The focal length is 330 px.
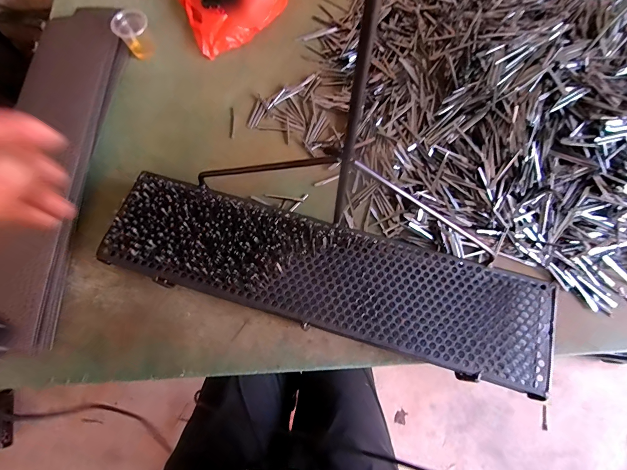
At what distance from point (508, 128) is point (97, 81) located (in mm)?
699

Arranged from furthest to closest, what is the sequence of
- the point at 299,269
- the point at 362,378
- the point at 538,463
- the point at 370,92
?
the point at 538,463
the point at 370,92
the point at 362,378
the point at 299,269

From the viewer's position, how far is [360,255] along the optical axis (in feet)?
1.49

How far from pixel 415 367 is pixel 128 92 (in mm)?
996

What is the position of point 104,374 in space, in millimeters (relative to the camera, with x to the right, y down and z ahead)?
(-290, 194, 456)

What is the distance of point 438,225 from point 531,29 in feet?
1.11

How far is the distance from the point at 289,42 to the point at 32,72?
479mm

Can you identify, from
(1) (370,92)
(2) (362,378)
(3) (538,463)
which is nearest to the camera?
(2) (362,378)

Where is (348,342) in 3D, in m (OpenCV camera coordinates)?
(0.051, 0.156, 0.477)

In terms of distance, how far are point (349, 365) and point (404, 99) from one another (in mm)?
435

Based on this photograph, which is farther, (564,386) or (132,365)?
(564,386)

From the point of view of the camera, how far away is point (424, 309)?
429 millimetres

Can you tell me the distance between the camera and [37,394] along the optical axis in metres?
0.94

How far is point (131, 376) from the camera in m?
0.46

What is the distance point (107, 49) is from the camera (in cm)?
62.4

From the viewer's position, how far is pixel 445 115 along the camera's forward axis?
51.3cm

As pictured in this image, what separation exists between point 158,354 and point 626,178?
71.4cm

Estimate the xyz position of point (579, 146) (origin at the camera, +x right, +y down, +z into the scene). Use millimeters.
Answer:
(381, -127, 472)

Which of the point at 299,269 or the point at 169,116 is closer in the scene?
the point at 299,269

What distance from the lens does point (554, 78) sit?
0.48 m

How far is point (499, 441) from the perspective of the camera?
0.93 m

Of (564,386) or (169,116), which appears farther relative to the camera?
(564,386)

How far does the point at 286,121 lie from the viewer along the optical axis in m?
0.60
